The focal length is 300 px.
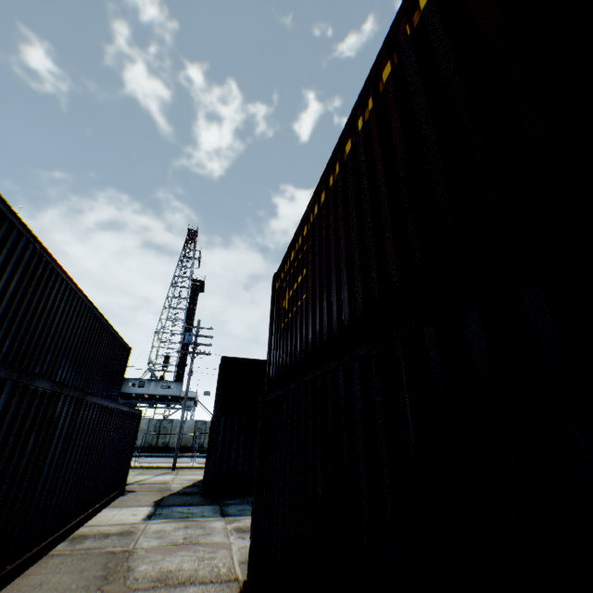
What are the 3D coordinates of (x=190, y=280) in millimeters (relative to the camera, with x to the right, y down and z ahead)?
(-17701, -2705, 49469)

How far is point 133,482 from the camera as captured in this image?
1394cm

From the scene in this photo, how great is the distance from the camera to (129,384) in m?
36.6

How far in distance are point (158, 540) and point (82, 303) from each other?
6778 millimetres

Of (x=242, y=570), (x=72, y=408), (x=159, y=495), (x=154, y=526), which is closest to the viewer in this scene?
(x=242, y=570)

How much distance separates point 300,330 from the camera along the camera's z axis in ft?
15.6

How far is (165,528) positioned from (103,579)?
9.46ft

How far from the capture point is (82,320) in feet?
30.5

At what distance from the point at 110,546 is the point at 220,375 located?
9455 mm

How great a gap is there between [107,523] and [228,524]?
3.15 meters

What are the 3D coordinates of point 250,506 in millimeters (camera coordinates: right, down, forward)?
(-1544, 7067, 9984)

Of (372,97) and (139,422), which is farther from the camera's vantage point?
(139,422)

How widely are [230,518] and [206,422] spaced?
28.6 meters

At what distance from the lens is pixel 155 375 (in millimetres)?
42938

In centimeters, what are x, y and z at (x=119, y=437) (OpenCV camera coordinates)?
(-593, 475, 997)

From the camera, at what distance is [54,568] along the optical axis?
205 inches

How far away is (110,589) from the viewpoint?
4570 mm

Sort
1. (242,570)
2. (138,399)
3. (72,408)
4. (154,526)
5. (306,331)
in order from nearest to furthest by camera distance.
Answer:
1. (306,331)
2. (242,570)
3. (72,408)
4. (154,526)
5. (138,399)

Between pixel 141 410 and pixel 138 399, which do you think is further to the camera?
pixel 138 399

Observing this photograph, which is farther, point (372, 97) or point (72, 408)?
point (72, 408)

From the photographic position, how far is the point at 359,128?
137 inches

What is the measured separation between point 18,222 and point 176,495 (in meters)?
10.7

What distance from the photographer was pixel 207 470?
11.6 metres
